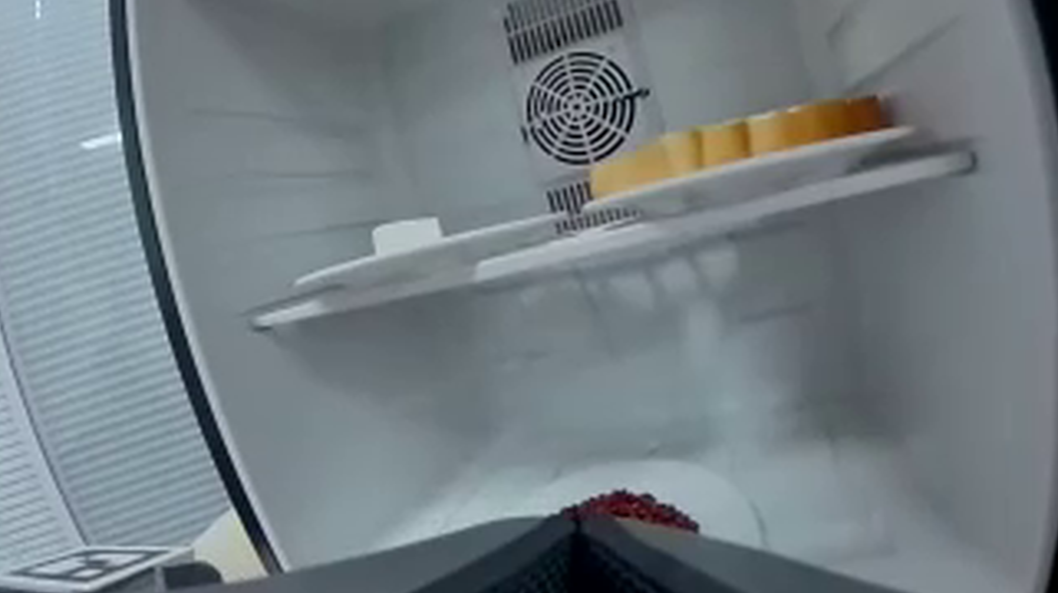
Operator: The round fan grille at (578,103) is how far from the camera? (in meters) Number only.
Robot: 0.343
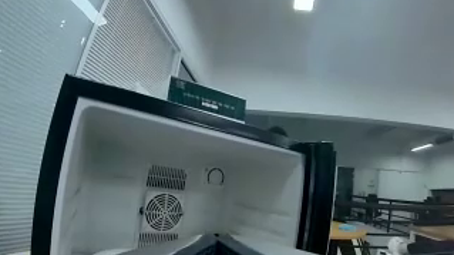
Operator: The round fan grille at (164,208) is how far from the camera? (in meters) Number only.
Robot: 0.439
